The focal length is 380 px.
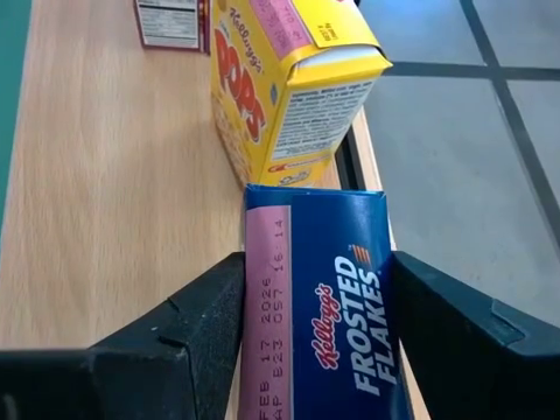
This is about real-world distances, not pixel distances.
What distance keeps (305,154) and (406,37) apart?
180.7 centimetres

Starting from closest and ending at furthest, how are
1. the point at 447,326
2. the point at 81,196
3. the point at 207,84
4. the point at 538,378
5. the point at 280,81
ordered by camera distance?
the point at 538,378, the point at 447,326, the point at 280,81, the point at 81,196, the point at 207,84

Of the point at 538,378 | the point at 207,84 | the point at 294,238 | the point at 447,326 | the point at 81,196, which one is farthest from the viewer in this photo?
the point at 207,84

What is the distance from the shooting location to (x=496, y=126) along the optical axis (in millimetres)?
1593

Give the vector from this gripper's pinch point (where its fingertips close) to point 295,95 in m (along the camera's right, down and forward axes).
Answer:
(-0.008, -0.059, 0.025)

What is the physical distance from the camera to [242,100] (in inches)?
7.05

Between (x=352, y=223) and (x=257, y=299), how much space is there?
31 mm

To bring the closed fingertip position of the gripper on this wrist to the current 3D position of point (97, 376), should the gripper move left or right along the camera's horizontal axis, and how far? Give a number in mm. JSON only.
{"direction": "left", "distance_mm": 31}

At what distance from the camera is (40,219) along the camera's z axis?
216 mm

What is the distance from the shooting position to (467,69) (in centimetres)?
170.2

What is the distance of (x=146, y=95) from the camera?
256 millimetres

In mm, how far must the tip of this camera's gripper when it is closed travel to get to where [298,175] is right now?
103

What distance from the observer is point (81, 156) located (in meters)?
0.234

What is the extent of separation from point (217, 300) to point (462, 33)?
6.981ft

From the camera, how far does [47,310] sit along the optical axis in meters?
0.198

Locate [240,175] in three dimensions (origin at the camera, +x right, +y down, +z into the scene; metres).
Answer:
(-0.023, -0.020, 0.225)

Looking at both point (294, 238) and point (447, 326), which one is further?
point (294, 238)

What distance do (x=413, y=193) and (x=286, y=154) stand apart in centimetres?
131.9

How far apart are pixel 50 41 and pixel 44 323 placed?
187 mm

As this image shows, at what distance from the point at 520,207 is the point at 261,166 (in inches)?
62.53

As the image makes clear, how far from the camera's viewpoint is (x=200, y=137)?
0.250m

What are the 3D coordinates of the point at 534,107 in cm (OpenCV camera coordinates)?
(115.7, -46.3, 167.6)

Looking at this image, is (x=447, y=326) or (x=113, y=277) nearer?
(x=447, y=326)

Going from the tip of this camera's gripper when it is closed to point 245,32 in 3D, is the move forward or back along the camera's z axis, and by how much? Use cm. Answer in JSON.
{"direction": "forward", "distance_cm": 4.1}

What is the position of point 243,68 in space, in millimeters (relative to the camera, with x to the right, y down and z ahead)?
(-16, -61, 164)

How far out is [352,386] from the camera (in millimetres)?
85
